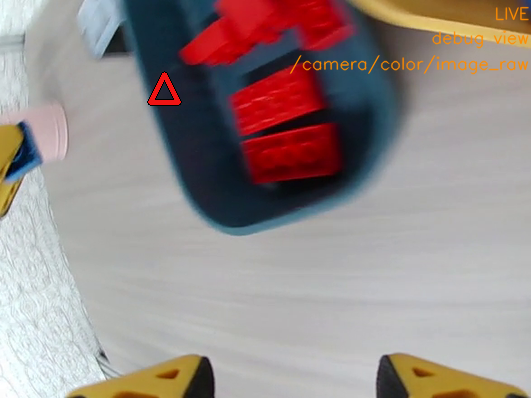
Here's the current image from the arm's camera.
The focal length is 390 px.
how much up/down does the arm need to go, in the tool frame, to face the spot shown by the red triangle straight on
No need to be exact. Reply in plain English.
Moving 27 mm up aligns it.
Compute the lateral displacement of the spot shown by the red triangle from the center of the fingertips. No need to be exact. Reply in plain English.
Around 103 mm to the left.
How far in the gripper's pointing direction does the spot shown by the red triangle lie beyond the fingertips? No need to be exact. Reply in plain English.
Close to 210 mm.
